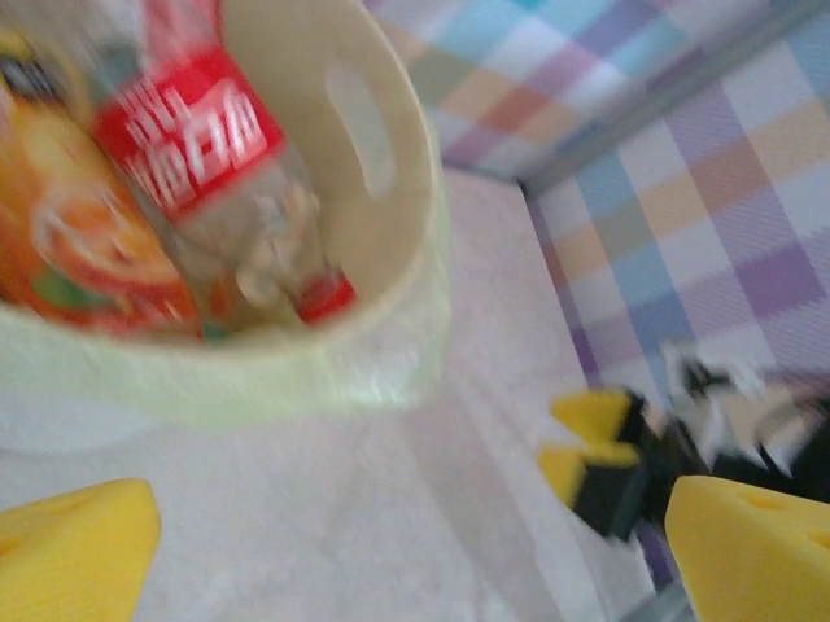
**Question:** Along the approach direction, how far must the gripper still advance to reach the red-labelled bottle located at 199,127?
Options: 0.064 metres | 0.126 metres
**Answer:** 0.126 metres

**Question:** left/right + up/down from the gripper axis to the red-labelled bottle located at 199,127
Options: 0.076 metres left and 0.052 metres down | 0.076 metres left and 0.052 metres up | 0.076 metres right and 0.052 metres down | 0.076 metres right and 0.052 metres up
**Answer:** 0.076 metres left and 0.052 metres up

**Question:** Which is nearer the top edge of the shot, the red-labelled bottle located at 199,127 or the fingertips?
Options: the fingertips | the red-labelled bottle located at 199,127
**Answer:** the red-labelled bottle located at 199,127

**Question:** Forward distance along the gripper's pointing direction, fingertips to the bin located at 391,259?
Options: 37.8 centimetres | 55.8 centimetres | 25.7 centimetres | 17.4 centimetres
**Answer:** 17.4 centimetres

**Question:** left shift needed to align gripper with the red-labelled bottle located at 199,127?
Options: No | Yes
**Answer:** Yes

